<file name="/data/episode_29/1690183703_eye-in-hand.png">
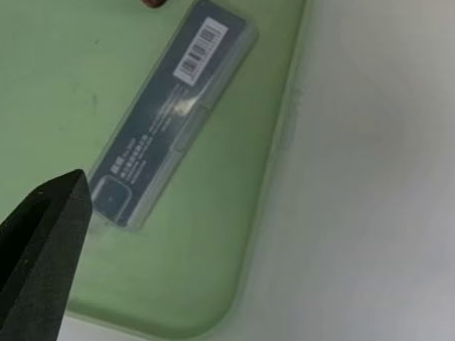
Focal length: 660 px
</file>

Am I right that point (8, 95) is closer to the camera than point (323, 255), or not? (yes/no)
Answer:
no
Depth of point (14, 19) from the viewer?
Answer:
389 mm
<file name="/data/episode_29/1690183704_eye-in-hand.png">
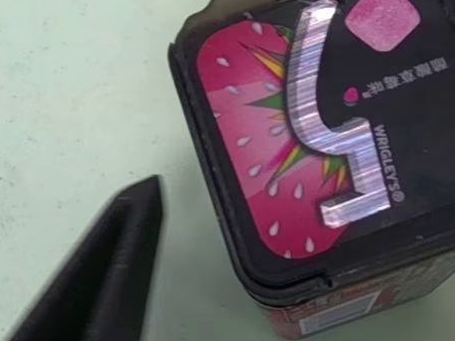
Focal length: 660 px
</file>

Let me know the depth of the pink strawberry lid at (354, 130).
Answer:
86 mm
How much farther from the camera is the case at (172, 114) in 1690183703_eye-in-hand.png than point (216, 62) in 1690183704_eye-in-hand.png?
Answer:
247 mm
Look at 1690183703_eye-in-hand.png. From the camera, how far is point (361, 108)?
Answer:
330 mm
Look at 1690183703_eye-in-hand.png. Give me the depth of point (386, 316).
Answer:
310 mm
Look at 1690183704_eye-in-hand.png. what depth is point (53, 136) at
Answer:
181 mm
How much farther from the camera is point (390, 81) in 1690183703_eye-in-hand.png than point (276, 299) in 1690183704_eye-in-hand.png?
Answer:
245 mm
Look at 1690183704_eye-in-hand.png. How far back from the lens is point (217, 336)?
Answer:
159 mm
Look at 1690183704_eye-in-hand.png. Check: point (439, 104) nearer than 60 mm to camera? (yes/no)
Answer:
no
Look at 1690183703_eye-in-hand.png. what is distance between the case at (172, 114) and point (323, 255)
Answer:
105 mm
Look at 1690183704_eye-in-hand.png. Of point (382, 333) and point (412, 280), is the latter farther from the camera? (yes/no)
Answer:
no
